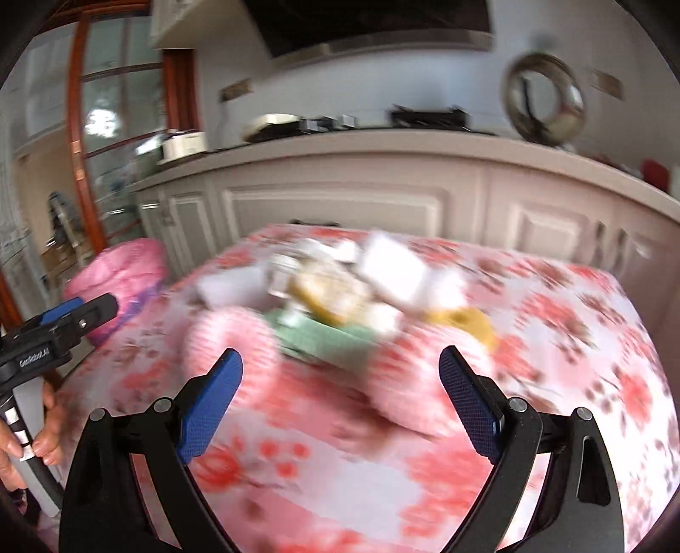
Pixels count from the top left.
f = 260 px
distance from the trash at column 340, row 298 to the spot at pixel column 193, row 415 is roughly 7.1 inches
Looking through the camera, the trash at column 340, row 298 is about 9.3 inches away.
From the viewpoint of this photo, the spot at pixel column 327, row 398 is 8.4 inches away.
